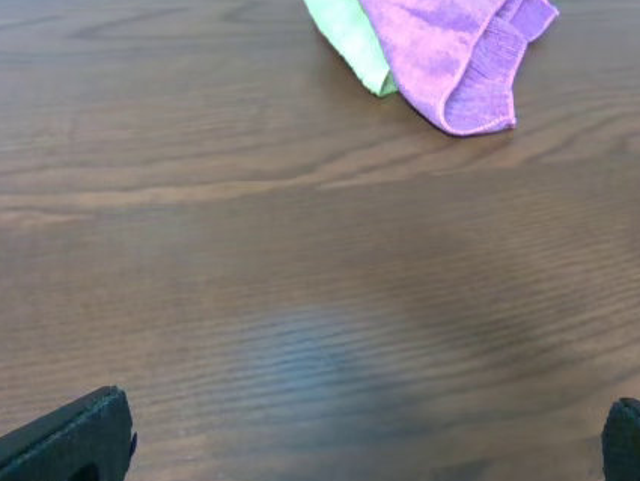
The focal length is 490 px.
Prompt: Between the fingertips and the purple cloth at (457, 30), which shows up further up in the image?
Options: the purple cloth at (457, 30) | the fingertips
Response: the purple cloth at (457, 30)

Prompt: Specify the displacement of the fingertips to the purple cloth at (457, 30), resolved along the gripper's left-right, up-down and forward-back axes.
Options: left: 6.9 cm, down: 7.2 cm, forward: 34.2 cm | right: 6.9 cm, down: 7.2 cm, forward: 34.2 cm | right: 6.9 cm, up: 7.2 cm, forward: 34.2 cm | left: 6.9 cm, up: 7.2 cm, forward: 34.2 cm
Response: right: 6.9 cm, up: 7.2 cm, forward: 34.2 cm

